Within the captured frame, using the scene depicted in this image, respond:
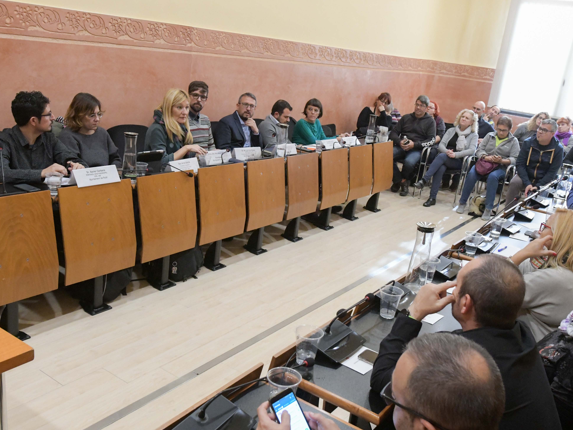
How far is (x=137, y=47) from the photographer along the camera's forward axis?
4.46 metres

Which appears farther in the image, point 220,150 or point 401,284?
point 220,150

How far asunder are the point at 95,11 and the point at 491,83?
6948 mm

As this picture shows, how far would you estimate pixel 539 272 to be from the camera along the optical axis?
7.05 feet

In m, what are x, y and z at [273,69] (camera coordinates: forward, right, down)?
(5.79, -0.14, -1.62)

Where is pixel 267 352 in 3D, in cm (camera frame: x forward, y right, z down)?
(288, -11, 78)

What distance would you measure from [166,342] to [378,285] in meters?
1.70

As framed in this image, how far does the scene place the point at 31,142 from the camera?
127 inches

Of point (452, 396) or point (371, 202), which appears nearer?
point (452, 396)

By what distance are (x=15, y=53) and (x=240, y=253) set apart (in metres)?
2.18

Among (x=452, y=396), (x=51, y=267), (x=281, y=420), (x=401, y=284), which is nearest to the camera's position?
(x=452, y=396)

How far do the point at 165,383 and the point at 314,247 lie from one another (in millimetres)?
2243

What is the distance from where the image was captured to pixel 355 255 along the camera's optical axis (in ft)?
14.7

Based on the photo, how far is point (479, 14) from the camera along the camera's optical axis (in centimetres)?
878

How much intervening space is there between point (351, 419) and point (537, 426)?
0.61 metres

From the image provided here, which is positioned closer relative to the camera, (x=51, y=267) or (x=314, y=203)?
(x=51, y=267)

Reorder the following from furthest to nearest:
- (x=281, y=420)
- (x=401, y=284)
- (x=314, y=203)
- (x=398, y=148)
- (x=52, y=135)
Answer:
(x=398, y=148), (x=314, y=203), (x=52, y=135), (x=401, y=284), (x=281, y=420)

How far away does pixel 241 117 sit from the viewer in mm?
4764

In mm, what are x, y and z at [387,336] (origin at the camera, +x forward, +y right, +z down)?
(1636, 327, 394)

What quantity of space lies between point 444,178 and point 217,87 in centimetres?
363

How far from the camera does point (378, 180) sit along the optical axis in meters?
5.69

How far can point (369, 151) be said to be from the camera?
5.40 metres

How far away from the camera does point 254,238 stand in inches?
170
